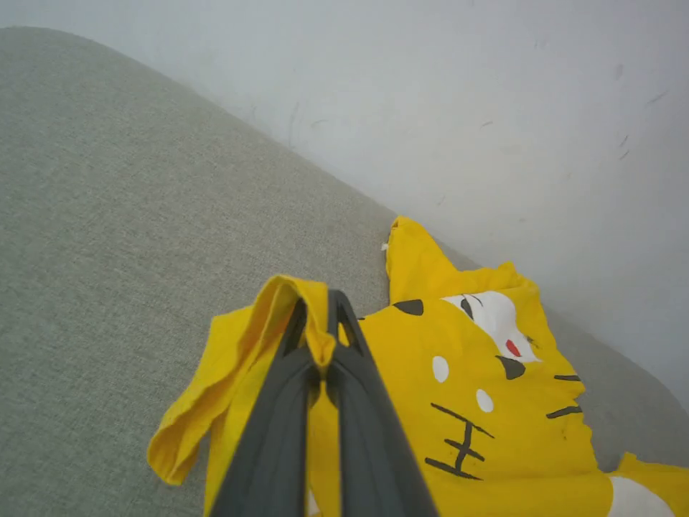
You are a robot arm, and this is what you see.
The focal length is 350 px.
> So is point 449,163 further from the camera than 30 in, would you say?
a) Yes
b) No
b)
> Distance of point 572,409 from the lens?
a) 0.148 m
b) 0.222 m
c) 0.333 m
c)
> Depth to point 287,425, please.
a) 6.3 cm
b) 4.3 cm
a)
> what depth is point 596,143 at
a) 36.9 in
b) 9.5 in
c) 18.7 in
c)
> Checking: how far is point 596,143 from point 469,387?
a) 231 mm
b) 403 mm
b)
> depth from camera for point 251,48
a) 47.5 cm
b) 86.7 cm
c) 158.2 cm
a)
